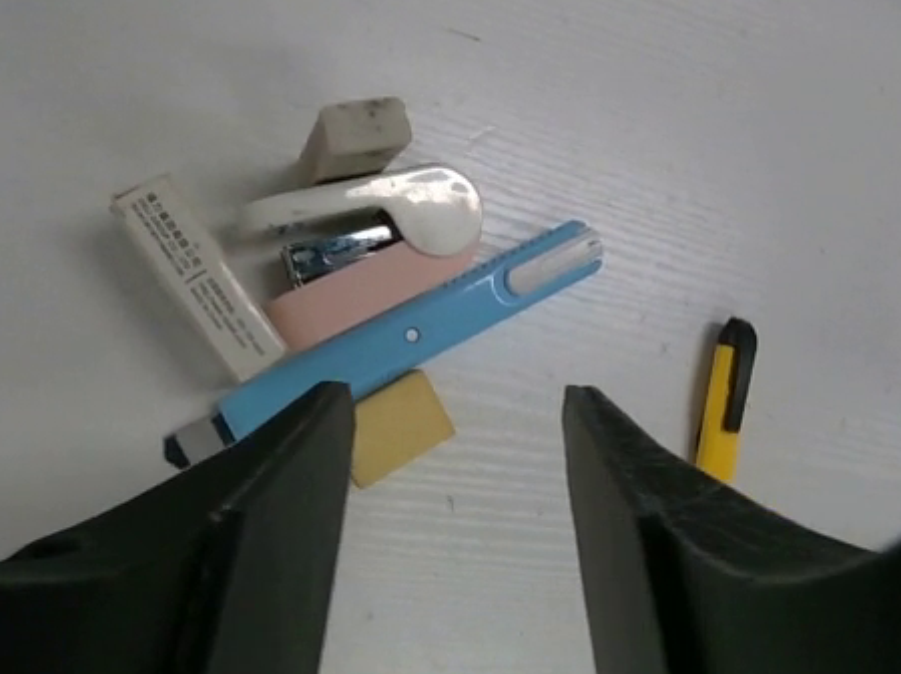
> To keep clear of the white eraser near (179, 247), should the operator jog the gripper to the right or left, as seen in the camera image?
Right.
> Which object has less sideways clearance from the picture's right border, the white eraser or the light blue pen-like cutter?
The light blue pen-like cutter.
